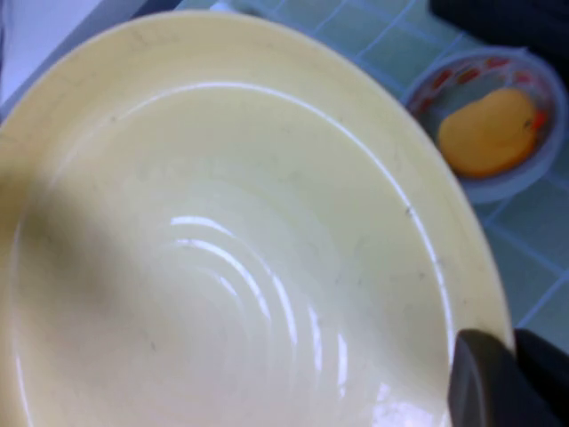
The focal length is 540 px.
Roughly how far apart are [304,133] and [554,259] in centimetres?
18.8

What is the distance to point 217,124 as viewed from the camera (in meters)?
0.17

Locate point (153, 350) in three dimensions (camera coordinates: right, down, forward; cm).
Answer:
(-4.3, 4.1, 17.8)

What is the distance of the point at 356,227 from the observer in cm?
14.7

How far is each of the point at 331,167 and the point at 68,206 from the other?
0.331 ft

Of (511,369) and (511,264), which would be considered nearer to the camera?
(511,369)

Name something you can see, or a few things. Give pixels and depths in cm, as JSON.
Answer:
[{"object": "plate", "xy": [222, 231], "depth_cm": 17.1}]

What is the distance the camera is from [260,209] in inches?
6.48

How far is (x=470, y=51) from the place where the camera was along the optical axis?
1.059ft

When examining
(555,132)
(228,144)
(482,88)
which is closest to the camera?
(228,144)

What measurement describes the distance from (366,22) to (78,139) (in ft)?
0.85

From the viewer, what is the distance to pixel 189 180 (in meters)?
0.18

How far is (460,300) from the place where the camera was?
0.13 m

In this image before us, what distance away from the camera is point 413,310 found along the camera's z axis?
0.454 ft

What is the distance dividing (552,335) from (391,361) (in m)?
0.16

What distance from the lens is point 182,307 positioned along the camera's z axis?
175 mm

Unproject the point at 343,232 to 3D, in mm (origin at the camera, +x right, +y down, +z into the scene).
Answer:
(17, 2, 150)

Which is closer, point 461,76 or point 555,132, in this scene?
point 555,132
